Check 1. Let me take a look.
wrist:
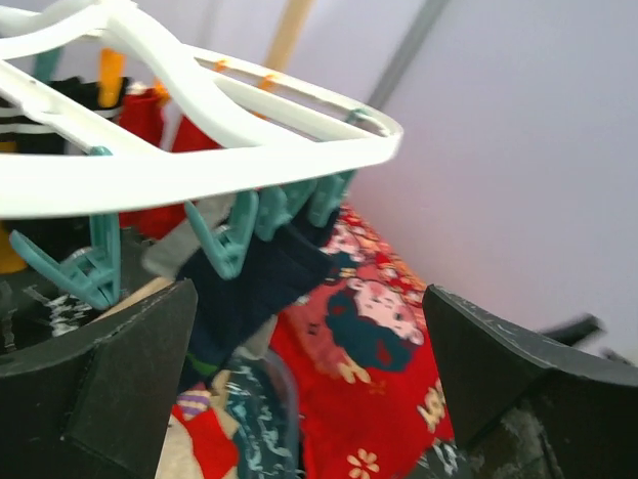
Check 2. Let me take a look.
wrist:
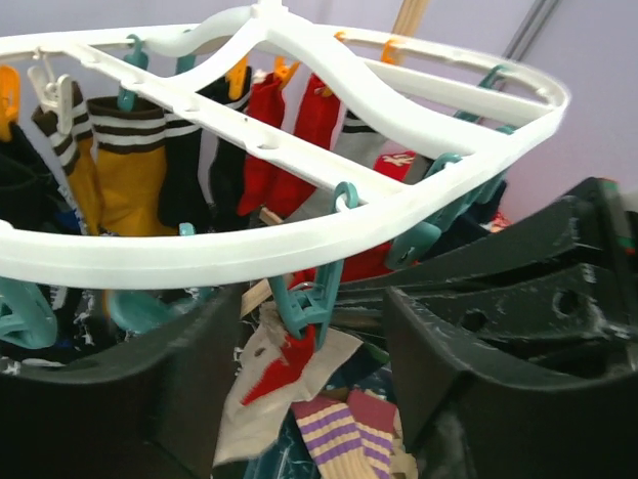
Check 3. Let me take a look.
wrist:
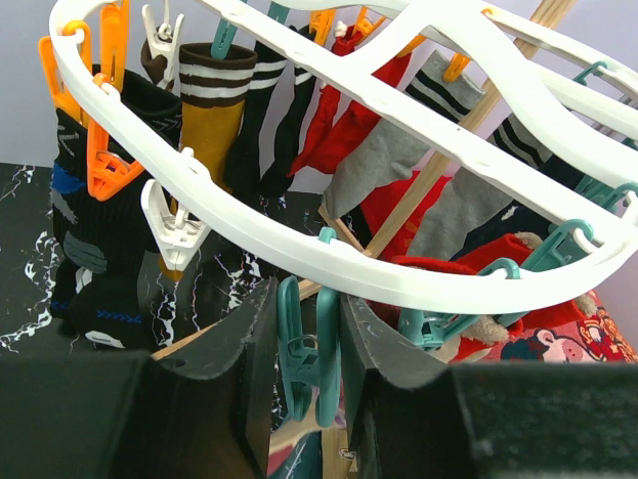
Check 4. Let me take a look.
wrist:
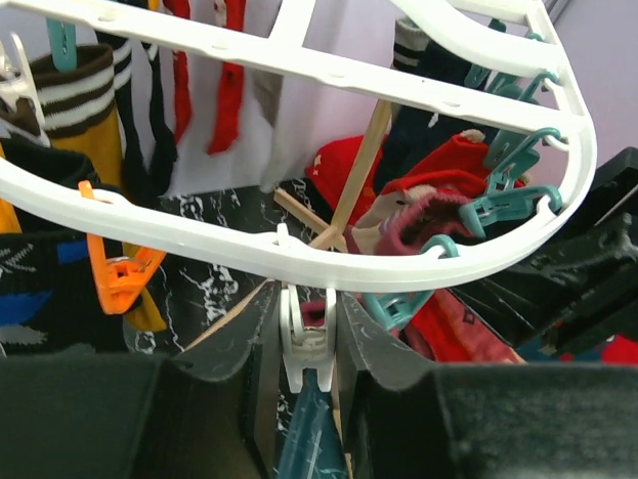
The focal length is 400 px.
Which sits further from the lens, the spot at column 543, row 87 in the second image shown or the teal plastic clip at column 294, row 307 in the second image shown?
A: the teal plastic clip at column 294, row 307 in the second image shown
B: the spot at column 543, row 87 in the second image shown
B
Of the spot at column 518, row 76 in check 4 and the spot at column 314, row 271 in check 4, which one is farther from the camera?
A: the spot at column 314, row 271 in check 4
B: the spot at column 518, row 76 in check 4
B
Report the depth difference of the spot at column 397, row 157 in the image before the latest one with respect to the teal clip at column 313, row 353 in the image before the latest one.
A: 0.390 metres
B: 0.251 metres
A
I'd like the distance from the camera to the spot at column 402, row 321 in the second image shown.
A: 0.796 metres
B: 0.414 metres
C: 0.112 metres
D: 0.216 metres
C
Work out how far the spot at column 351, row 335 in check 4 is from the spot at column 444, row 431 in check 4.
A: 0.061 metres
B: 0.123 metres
A
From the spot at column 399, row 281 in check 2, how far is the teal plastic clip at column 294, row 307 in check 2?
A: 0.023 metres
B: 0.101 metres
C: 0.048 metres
C
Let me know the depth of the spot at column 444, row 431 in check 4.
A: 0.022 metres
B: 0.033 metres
B
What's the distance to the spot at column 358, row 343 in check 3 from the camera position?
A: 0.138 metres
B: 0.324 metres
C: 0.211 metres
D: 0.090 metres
D
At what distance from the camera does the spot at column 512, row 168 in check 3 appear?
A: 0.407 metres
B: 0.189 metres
B
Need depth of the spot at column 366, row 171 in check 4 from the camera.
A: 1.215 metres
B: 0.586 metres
B
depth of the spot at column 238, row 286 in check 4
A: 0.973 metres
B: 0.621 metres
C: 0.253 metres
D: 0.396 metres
B
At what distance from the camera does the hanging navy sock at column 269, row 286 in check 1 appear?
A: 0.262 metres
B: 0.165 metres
A
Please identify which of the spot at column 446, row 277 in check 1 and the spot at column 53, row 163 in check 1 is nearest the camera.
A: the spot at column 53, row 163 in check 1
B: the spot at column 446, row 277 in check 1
A
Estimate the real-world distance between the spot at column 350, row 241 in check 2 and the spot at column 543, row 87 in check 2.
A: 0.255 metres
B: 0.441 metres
A
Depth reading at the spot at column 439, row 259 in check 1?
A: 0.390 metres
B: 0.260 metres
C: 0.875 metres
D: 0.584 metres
C
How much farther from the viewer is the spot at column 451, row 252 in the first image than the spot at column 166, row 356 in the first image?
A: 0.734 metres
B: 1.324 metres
A
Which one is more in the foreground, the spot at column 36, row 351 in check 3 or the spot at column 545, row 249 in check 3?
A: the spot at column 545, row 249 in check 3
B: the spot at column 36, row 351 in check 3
A
